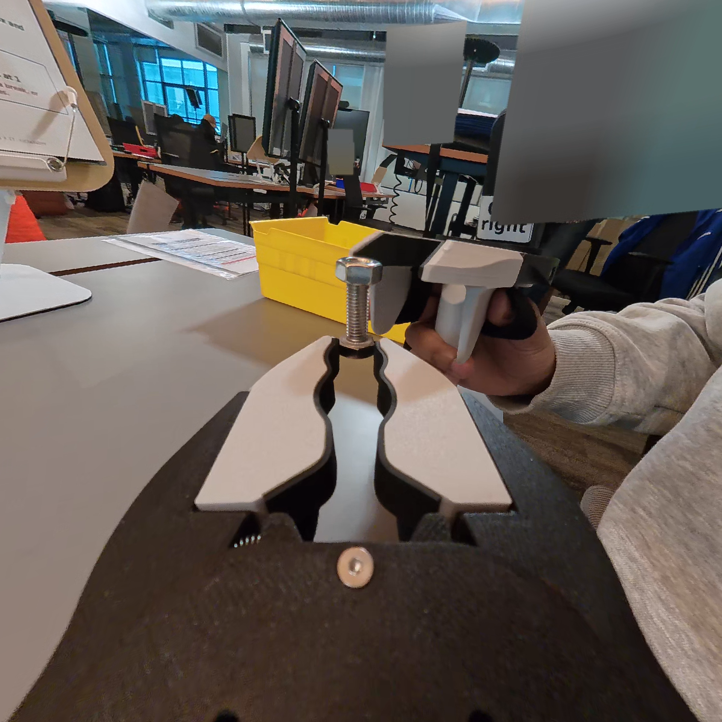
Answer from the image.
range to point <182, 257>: 562 mm
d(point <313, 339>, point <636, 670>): 353 mm
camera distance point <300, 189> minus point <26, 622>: 2682 mm
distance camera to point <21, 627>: 124 mm
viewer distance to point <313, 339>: 374 mm
